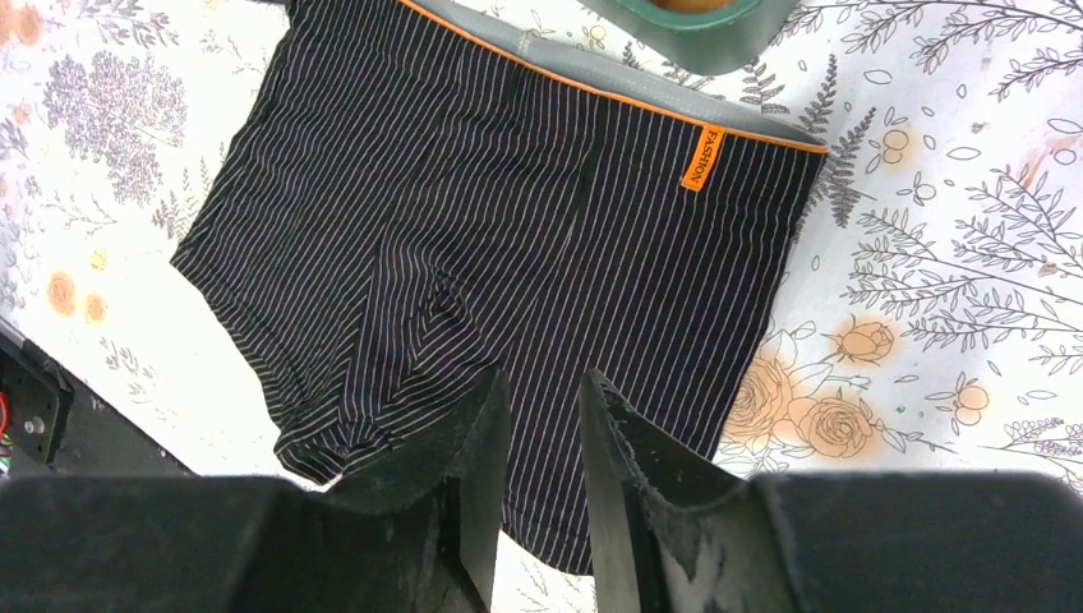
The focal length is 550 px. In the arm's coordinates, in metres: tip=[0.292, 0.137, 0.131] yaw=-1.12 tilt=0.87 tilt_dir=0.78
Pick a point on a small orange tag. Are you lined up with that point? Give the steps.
Small orange tag: pixel (709, 147)
Going straight down, the gripper lands at: (640, 334)
Offset right in the picture ≈ 0.031 m
Offset up in the picture ≈ 0.085 m
Picture right, in the arm's axes = (cos(yaw), sin(yaw)) = (cos(-1.12), sin(-1.12)) = (0.436, -0.900)
Picture up, in the arm's axes = (-sin(yaw), cos(yaw)) = (0.900, 0.436)
Move = offset right · picture right + offset up · picture up = 0.031 · (0.436, -0.900) + 0.085 · (0.900, 0.436) = (0.090, 0.009) m
Target = tip + move = (0.292, 0.137) + (0.090, 0.009) = (0.382, 0.146) m
Length of the move = √(0.090² + 0.009²) = 0.090 m
Lined up (within 0.02 m)? 0.090 ≥ 0.02, so no
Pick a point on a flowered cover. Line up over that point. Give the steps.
Flowered cover: pixel (915, 373)
Going straight down, the gripper lands at: (640, 334)
Offset right in the picture ≈ 0.115 m
Offset up in the picture ≈ -0.012 m
Picture right, in the arm's axes = (cos(yaw), sin(yaw)) = (cos(-1.12), sin(-1.12)) = (0.436, -0.900)
Picture up, in the arm's axes = (-sin(yaw), cos(yaw)) = (0.900, 0.436)
Move = offset right · picture right + offset up · picture up = 0.115 · (0.436, -0.900) + (-0.012) · (0.900, 0.436) = (0.039, -0.109) m
Target = tip + move = (0.292, 0.137) + (0.039, -0.109) = (0.331, 0.028) m
Length of the move = √(0.039² + (-0.109)²) = 0.116 m
Lined up to begin with (within 0.02 m)? 0.116 ≥ 0.02, so no
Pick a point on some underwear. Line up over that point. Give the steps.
Underwear: pixel (491, 203)
Going straight down, the gripper lands at: (640, 334)
Offset right in the picture ≈ -0.079 m
Offset up in the picture ≈ 0.066 m
Picture right, in the arm's axes = (cos(yaw), sin(yaw)) = (cos(-1.12), sin(-1.12)) = (0.436, -0.900)
Picture up, in the arm's axes = (-sin(yaw), cos(yaw)) = (0.900, 0.436)
Move = offset right · picture right + offset up · picture up = -0.079 · (0.436, -0.900) + 0.066 · (0.900, 0.436) = (0.025, 0.100) m
Target = tip + move = (0.292, 0.137) + (0.025, 0.100) = (0.317, 0.237) m
Length of the move = √(0.025² + 0.100²) = 0.103 m
Lined up to begin with (within 0.02 m)? 0.103 ≥ 0.02, so no
